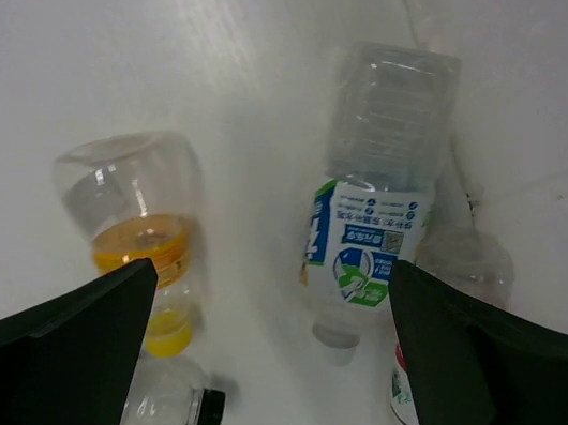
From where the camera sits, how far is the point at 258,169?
10.76 inches

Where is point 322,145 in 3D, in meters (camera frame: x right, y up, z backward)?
(0.024, 0.043, -0.266)

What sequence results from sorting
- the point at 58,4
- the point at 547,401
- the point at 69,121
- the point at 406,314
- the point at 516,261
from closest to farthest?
the point at 547,401
the point at 406,314
the point at 58,4
the point at 69,121
the point at 516,261

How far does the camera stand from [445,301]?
0.331 ft

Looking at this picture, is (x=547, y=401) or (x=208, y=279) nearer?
(x=547, y=401)

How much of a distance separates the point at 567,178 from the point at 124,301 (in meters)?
0.276

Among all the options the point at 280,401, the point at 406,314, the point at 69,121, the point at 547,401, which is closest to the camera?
the point at 547,401

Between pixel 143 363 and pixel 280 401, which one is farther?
pixel 280 401

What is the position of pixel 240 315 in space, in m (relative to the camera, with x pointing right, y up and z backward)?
(-0.032, -0.076, -0.310)

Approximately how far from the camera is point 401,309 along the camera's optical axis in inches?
5.31

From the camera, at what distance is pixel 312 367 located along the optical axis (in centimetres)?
32.4

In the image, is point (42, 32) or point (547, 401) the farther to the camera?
point (42, 32)

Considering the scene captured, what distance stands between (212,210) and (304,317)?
10.5 centimetres

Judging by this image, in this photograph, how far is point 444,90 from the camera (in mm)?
251

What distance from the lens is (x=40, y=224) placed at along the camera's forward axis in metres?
0.290

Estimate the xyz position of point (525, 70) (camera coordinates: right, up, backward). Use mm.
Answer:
(143, 84, -246)

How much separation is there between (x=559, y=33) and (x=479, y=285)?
0.161 m

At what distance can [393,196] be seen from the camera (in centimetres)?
21.2

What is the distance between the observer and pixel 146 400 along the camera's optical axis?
0.288 meters

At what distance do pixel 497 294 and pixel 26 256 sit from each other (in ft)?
1.095

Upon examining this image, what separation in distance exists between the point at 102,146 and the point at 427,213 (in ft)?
0.669

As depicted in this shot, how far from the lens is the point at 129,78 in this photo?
0.257m

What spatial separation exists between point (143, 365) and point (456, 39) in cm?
30.0
